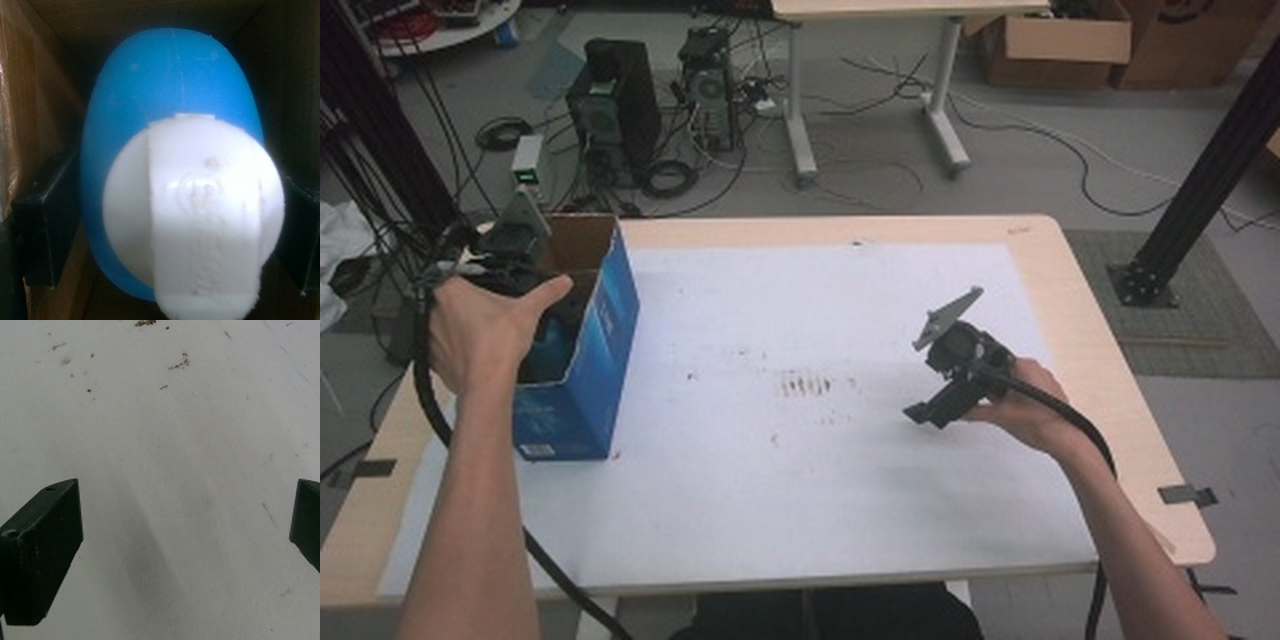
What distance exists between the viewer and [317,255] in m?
0.07

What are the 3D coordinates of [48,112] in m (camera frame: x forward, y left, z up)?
(0.107, 0.042, 0.018)

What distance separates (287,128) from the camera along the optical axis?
105 millimetres

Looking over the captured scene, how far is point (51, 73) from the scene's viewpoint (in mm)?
118

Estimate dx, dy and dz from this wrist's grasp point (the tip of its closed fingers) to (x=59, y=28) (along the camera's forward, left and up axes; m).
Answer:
(0.006, 0.043, 0.064)

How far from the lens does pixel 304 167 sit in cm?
8.7

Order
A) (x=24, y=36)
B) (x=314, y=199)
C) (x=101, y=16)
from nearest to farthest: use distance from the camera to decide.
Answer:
1. (x=314, y=199)
2. (x=24, y=36)
3. (x=101, y=16)

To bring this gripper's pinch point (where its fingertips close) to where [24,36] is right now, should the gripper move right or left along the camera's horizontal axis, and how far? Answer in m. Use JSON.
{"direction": "left", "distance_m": 0.046}

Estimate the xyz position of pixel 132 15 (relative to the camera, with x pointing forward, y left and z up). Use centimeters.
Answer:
(11.7, 1.1, 5.9)

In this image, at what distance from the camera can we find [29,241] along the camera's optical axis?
2.64 inches

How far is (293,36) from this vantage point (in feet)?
0.33

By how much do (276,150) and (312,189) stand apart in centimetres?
4.2

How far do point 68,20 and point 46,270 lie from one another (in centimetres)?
9.5

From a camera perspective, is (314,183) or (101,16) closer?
(314,183)

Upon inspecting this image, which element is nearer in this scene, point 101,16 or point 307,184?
point 307,184

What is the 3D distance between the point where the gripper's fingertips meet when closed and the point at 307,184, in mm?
52

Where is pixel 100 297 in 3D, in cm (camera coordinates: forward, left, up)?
(17.5, 3.7, -8.5)

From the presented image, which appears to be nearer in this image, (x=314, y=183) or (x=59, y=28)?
(x=314, y=183)

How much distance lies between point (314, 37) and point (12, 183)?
96 mm

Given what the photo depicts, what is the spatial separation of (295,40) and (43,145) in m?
0.09

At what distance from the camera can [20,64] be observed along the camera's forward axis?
0.09 meters

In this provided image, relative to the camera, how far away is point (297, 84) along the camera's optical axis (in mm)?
101

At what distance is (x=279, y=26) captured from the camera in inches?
4.33

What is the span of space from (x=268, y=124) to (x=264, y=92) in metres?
0.01

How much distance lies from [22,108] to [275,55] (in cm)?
9.5

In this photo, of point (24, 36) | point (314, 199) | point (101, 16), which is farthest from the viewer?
point (101, 16)
